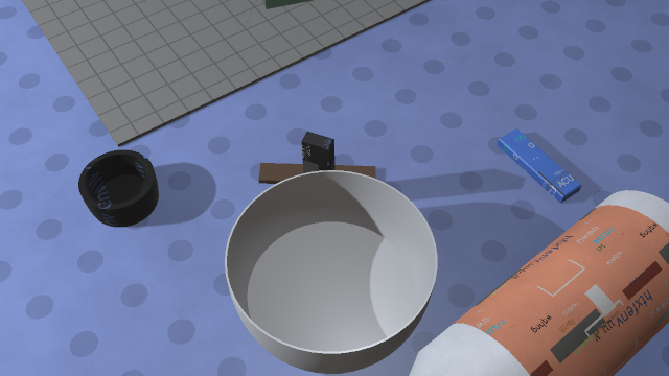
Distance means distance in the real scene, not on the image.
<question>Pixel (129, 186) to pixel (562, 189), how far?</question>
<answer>0.267 m</answer>
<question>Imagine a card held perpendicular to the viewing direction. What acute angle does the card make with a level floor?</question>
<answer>37°</answer>
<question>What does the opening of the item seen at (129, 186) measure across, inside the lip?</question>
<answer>0.038 m</answer>
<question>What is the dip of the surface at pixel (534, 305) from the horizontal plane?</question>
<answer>16°</answer>
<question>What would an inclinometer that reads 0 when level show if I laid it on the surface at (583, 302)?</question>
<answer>7°</answer>
